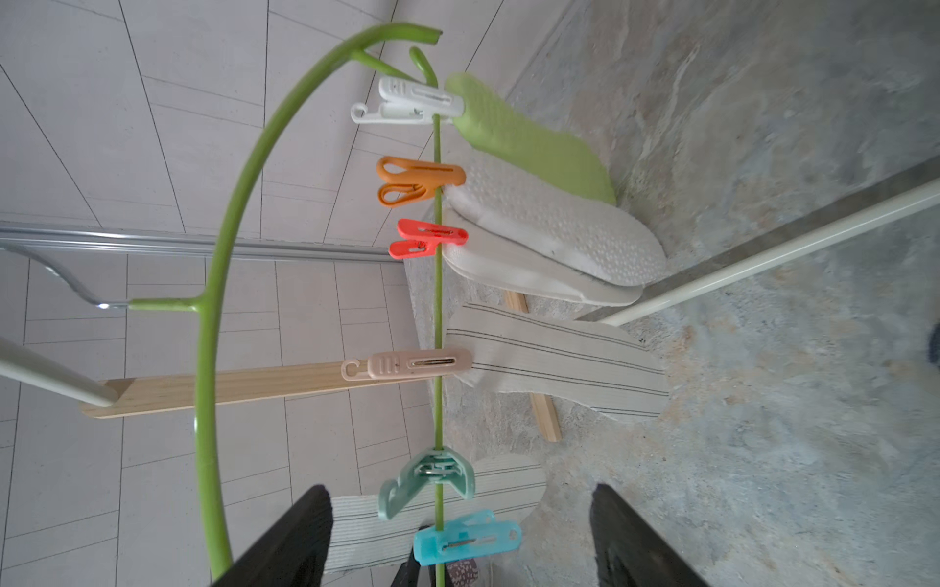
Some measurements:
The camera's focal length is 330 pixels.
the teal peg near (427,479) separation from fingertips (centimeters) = 7.6
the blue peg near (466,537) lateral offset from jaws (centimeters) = right by 0.5
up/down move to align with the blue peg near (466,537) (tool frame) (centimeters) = down by 8.9
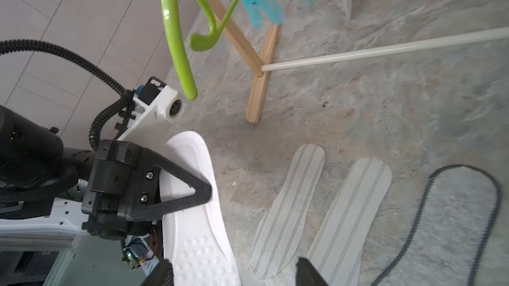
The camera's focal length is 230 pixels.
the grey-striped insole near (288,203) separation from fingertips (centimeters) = 30.9
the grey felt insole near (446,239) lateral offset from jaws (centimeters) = right by 24.8
